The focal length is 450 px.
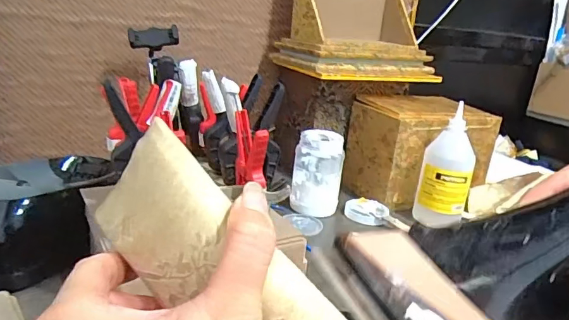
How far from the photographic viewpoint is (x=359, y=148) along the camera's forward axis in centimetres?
82.3

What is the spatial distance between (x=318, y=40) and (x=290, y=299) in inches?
24.77

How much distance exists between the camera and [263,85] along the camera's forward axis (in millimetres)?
487

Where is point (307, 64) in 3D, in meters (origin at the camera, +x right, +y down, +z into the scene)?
(0.039, -0.161, 0.764)

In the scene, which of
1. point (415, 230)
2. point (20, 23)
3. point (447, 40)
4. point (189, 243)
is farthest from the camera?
point (447, 40)

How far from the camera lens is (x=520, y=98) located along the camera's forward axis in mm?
1424

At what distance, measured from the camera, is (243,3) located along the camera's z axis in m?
0.836

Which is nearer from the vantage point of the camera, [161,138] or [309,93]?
[161,138]

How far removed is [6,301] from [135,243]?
195 millimetres

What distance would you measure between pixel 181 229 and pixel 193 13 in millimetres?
687

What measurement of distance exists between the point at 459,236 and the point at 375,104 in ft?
1.927

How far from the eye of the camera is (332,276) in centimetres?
21.2

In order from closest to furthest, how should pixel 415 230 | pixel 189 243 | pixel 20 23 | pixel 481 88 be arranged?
1. pixel 189 243
2. pixel 415 230
3. pixel 20 23
4. pixel 481 88

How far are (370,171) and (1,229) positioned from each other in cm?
55.4

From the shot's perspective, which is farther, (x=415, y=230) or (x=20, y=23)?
(x=20, y=23)

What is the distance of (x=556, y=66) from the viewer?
4.438 feet

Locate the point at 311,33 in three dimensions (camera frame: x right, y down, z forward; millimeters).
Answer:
(46, -216, 775)

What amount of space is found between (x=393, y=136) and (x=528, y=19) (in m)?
1.004

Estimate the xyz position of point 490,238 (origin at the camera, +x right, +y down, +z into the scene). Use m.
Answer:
(0.096, 0.036, 0.212)

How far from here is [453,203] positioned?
718 millimetres

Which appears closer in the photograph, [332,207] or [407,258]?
[407,258]

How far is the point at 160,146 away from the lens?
202 mm

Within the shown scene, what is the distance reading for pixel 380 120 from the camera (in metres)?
0.767
